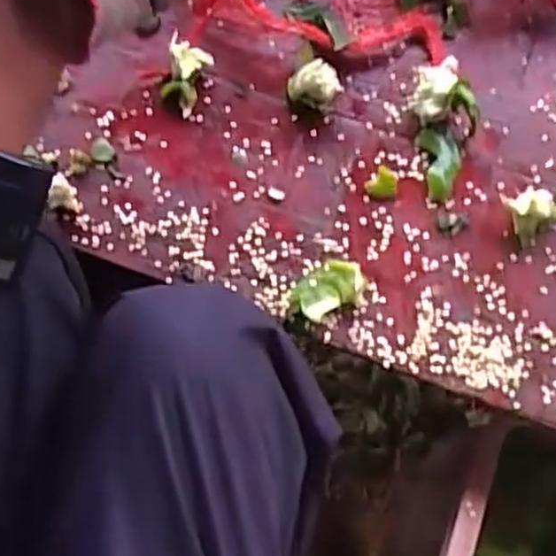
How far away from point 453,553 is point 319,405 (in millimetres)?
158

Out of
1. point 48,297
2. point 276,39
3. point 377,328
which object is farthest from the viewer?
point 276,39

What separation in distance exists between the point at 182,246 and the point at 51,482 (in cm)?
17.2

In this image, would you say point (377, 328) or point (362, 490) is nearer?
point (377, 328)

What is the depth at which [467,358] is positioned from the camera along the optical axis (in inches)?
17.61

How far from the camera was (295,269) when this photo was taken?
0.465 m

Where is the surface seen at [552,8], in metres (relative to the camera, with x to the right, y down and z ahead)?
(0.214, -0.210, 0.519)

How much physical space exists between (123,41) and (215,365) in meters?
0.285

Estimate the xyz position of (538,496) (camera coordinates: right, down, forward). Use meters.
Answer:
(0.187, 0.156, 0.506)

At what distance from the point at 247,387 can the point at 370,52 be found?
0.281 metres

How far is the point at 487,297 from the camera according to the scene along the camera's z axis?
458 millimetres

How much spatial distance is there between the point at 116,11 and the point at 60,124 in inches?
6.28

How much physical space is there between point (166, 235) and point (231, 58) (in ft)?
0.503

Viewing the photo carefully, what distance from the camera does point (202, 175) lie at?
0.490 m

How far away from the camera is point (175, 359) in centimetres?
37.2

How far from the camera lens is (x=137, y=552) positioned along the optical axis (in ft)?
1.190

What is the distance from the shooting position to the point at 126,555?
14.40 inches

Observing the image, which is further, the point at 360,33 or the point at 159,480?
the point at 360,33

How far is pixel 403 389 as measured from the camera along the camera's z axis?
78.8 centimetres

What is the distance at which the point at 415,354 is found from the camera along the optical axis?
447 millimetres

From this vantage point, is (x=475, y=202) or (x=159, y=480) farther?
(x=475, y=202)

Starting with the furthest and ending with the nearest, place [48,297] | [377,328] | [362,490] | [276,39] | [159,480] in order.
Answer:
[362,490] > [276,39] > [377,328] > [48,297] > [159,480]

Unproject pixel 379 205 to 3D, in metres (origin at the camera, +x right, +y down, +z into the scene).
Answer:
(0.071, -0.051, 0.476)
